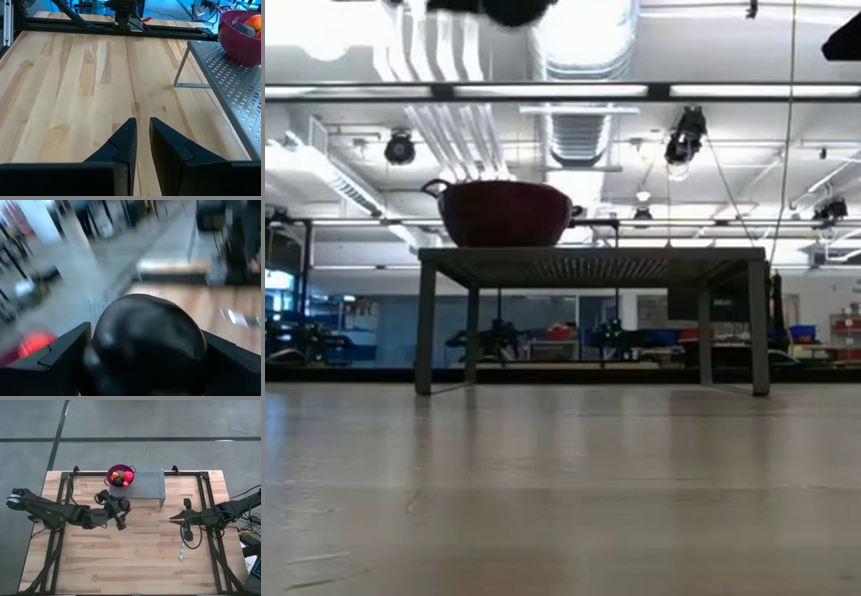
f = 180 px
<question>distance camera the spot at column 153, row 255
Options: 1 foot | 4 feet | 2 feet | 9 feet</question>
<answer>9 feet</answer>
<question>Camera-to-spot at column 119, row 245 range?
Options: 12 feet | 8 feet</question>
<answer>12 feet</answer>
<question>how far apart the dark brown-black fruit ball at column 146, row 342 and the spot at column 153, row 255
Options: 4 feet | 9 feet | 6 feet</question>
<answer>9 feet</answer>
